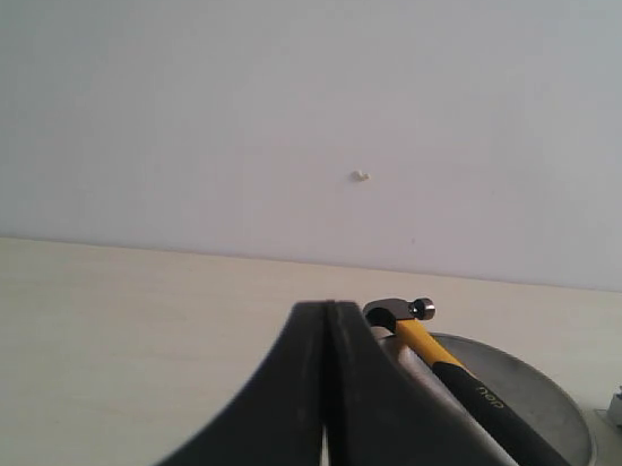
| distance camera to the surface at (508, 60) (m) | 0.63 |
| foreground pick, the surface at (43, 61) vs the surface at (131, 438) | surface at (131, 438) |
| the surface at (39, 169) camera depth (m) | 0.63 |
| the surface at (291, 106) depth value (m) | 0.63 |
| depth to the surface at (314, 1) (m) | 0.58 |
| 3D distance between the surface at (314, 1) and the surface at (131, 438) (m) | 0.44 |
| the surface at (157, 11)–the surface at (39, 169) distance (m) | 0.22 |
